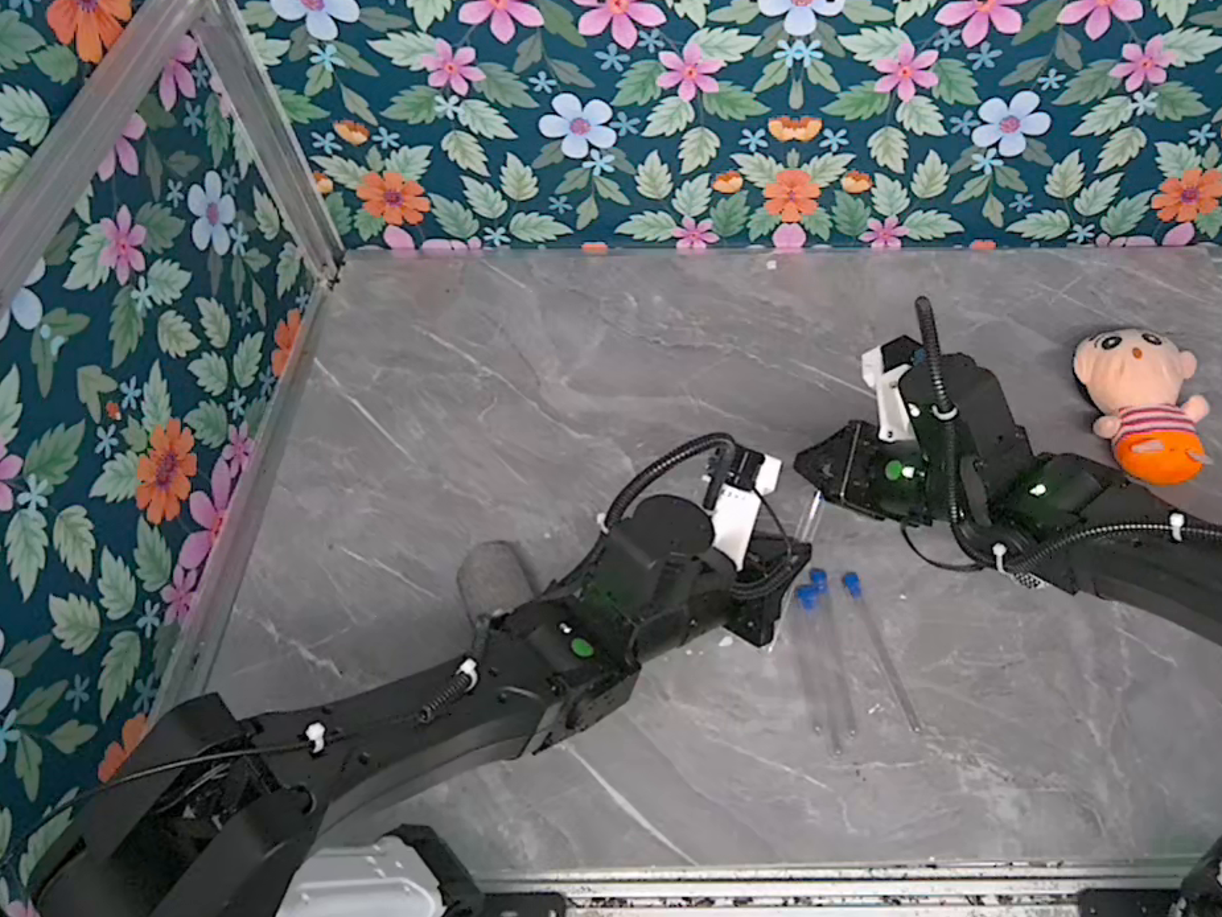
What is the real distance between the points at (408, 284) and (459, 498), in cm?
32.4
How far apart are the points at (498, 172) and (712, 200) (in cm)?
26.2
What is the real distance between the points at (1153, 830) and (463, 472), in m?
0.733
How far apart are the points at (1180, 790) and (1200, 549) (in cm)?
40.4
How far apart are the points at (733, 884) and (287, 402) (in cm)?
73.7
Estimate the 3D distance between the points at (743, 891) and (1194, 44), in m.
0.943
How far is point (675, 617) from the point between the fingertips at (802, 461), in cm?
20.9
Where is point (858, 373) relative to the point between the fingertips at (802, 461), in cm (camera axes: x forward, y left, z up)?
26.6, -8.1, 6.9
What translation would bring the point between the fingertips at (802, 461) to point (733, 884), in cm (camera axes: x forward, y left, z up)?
-4.9, 6.0, -34.2
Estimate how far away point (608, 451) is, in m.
1.050
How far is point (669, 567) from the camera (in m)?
0.630
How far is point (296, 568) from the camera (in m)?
0.966
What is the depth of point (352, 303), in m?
1.184
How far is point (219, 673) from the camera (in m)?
0.902
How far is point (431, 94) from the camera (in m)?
1.081
